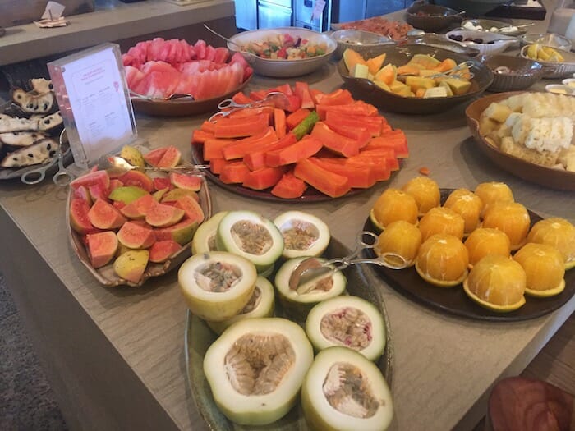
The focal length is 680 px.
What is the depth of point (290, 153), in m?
1.249
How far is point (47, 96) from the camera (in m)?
1.286
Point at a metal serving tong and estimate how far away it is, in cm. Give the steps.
Location: (341, 263)
Edge pixels: (289, 278), (402, 256)
Size in the image = √((402 − 289)² + (278 − 256)²) = 115 px
Physical size ≈ 16.7 cm
Depth = focal length × physical size / size in the image = 680 × 16.7 / 115 = 98.7 cm
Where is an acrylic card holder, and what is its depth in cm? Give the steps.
Location: (94, 102)
Edge pixels: (85, 49), (102, 154)
Size in the image = √((102 − 85)² + (154 − 49)²) = 106 px
Physical size ≈ 19.6 cm
Depth = focal length × physical size / size in the image = 680 × 19.6 / 106 = 125.7 cm
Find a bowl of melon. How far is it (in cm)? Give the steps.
Location: (413, 77)
Edge pixels: (339, 72), (492, 80)
Size in the image = √((492 − 339)² + (80 − 72)²) = 153 px
Physical size ≈ 35.3 cm
Depth = focal length × physical size / size in the image = 680 × 35.3 / 153 = 156.9 cm
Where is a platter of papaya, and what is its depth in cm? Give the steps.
Location: (300, 145)
Edge pixels: (191, 147), (407, 144)
Size in the image = √((407 − 191)² + (147 − 144)²) = 216 px
Physical size ≈ 41.3 cm
Depth = focal length × physical size / size in the image = 680 × 41.3 / 216 = 130.0 cm
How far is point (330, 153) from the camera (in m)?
1.312
